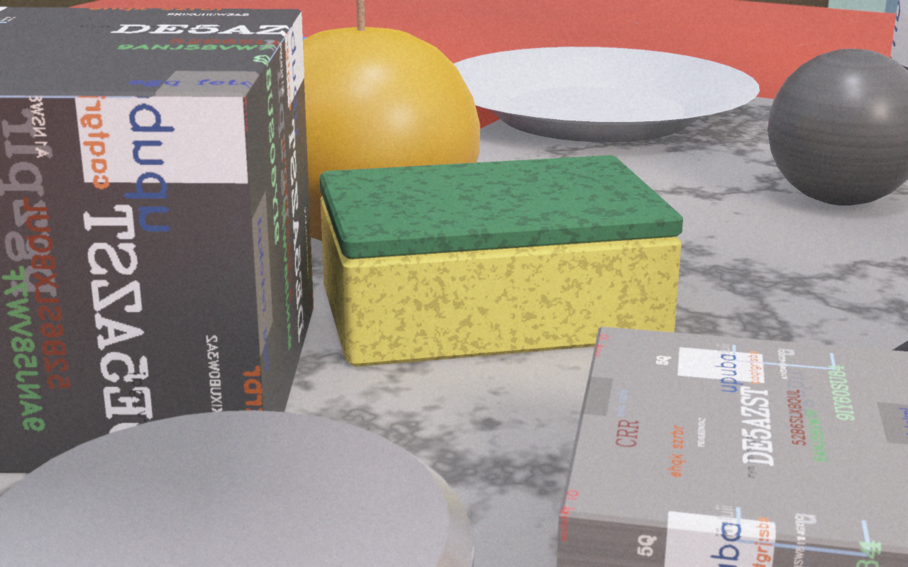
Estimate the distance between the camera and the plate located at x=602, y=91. The camera is 61.1 cm from the plate located at x=602, y=91.
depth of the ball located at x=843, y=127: Looks like 43.4 cm.
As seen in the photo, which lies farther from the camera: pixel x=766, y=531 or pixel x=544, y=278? The farther one is pixel x=544, y=278.
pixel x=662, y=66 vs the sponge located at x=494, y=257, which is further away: Pixel x=662, y=66 is deeper.
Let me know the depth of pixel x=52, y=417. Looks like 28.2 cm.
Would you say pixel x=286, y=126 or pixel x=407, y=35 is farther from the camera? That would be pixel x=407, y=35.
